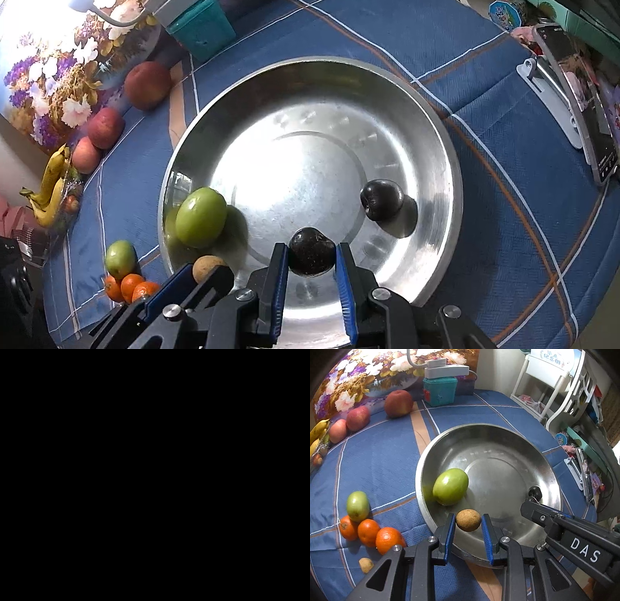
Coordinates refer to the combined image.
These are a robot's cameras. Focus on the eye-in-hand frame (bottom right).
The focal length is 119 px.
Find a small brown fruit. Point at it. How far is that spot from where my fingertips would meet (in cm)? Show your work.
Where the fingertips would meet: pixel (466, 516), depth ≈ 13.1 cm
Small brown fruit: pixel (468, 520), depth ≈ 11.3 cm
Ahead = object depth - fingertip depth = 11.3 - 13.1 = -1.8 cm
Right of the fingertips ≈ 0.2 cm
Down from the fingertips ≈ 0.0 cm
Total distance = √(ahead² + right² + down²) = √((-1.8)² + 0.2² + 0.0²) = 1.8 cm
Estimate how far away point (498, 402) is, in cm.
34.8
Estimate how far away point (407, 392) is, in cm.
19.5
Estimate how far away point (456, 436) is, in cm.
18.6
